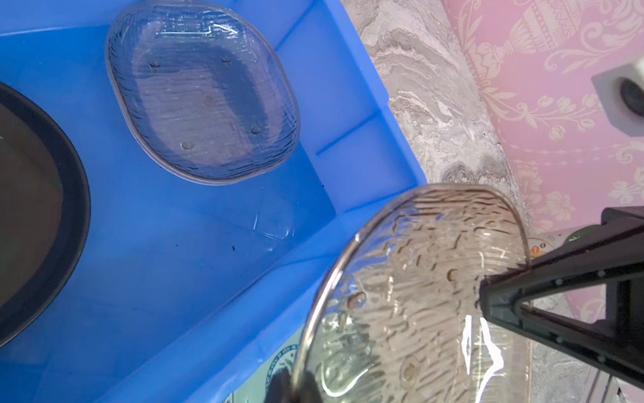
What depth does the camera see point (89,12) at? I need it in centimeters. 21.8 cm
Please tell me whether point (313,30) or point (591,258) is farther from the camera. point (313,30)
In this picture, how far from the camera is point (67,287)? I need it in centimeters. 18.7 cm
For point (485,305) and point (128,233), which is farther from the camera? point (128,233)
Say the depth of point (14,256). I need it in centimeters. 15.9 cm
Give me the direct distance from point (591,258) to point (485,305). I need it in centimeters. 4.7 cm
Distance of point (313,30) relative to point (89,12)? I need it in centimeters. 16.3 cm
